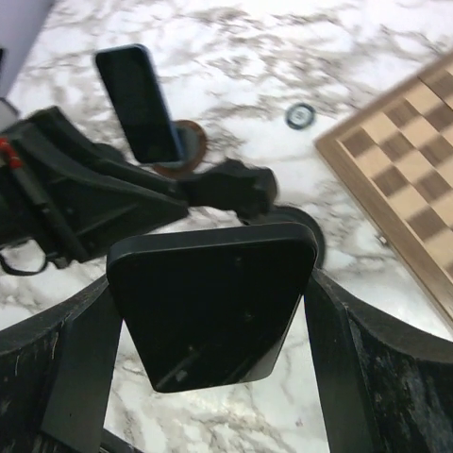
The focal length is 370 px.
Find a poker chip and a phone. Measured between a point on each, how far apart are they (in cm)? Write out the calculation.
Poker chip: at (300, 113), depth ~ 50.1 cm
Phone: at (126, 70), depth ~ 41.6 cm
Offset in the image plane ~ 21.3 cm
Depth offset = 50.1 - 41.6 = 8.5 cm
Distance = sqrt(offset in the image plane**2 + depth offset**2) = sqrt(21.3**2 + 8.5**2) = 22.9 cm
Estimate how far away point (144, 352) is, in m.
0.156
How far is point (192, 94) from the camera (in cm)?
57.0
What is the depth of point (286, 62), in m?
0.533
